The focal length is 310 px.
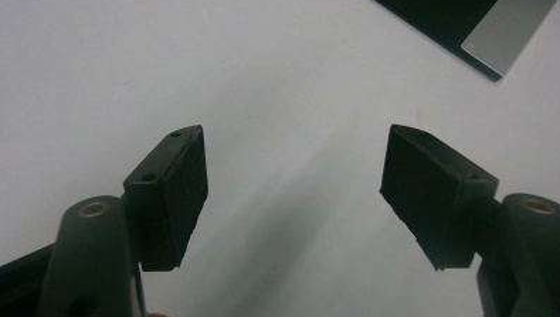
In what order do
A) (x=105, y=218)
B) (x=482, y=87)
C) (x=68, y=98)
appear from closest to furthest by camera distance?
(x=105, y=218)
(x=68, y=98)
(x=482, y=87)

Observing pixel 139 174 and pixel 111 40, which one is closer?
pixel 139 174

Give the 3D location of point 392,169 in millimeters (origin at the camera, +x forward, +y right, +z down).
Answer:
(99, 36, 3)

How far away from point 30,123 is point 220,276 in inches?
4.45

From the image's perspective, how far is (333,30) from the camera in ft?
0.60

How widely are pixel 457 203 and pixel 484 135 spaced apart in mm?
118

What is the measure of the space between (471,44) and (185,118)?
17.5 cm

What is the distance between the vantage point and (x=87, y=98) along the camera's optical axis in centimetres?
14.8

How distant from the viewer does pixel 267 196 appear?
14.0cm

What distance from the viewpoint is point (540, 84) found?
0.603 ft

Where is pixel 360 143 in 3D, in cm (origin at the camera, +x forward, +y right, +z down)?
(15.6, 4.1, -0.8)

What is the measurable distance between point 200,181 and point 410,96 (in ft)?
0.41

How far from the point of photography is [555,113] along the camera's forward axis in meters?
0.18

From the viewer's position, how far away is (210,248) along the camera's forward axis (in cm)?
12.8

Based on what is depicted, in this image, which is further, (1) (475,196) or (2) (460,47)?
(2) (460,47)

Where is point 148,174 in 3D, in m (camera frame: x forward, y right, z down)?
(0.077, -0.033, 0.004)

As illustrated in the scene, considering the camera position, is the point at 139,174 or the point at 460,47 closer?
the point at 139,174

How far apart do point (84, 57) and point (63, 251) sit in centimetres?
13.3

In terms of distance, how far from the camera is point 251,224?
0.13 metres

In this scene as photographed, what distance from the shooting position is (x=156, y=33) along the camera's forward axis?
16.7 cm

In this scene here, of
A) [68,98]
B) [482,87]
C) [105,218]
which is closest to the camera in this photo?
[105,218]

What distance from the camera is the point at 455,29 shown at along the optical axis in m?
0.19

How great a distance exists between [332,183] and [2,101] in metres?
0.16
